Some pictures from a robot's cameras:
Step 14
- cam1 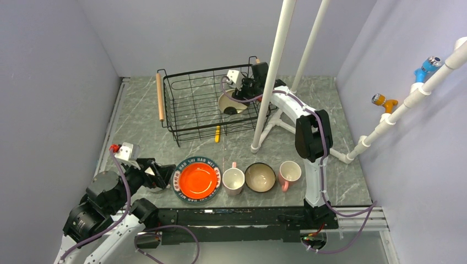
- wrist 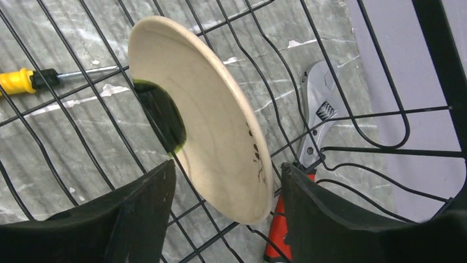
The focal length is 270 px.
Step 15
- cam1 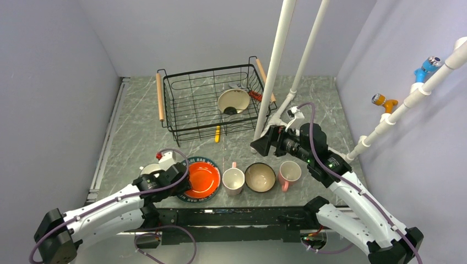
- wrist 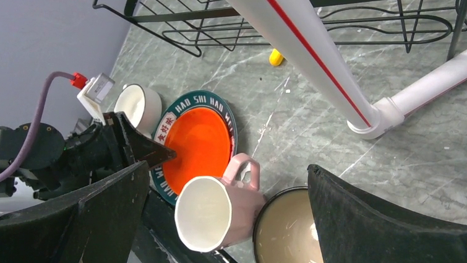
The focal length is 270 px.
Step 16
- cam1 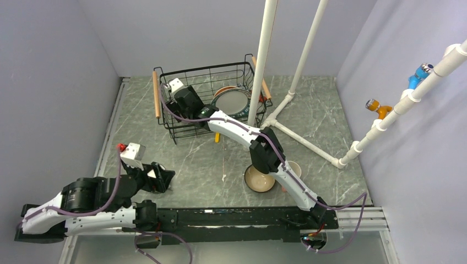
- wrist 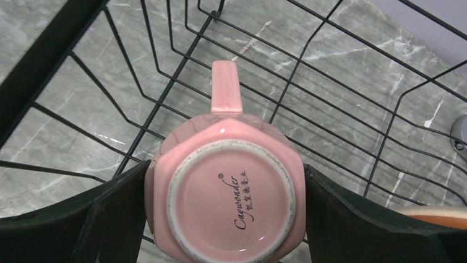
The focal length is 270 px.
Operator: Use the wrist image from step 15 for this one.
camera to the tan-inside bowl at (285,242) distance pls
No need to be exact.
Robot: Roughly 0.32 m.
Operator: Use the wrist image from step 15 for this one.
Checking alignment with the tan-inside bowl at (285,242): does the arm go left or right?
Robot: My answer: right.
